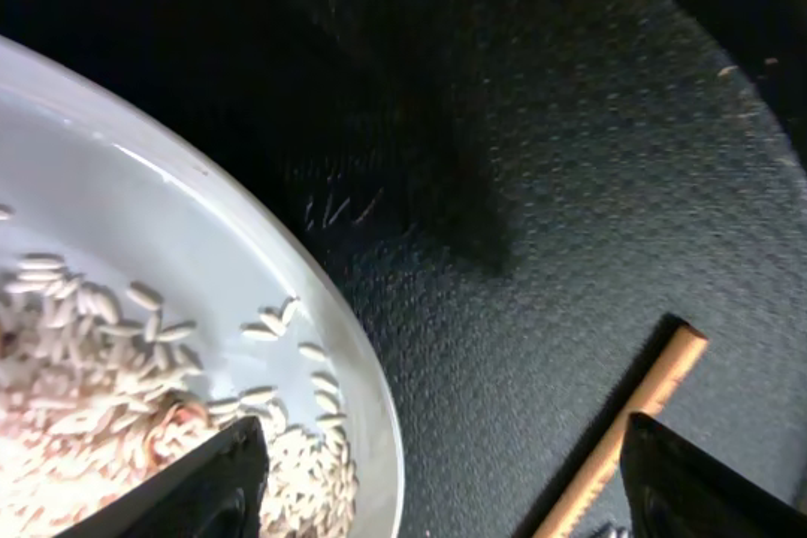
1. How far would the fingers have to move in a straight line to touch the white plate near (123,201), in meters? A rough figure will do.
I estimate 0.08 m.
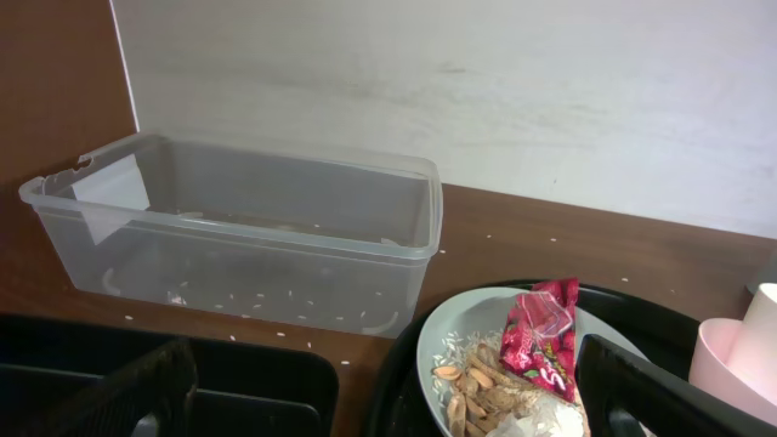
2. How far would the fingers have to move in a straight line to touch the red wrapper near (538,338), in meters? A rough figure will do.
I estimate 0.23 m.
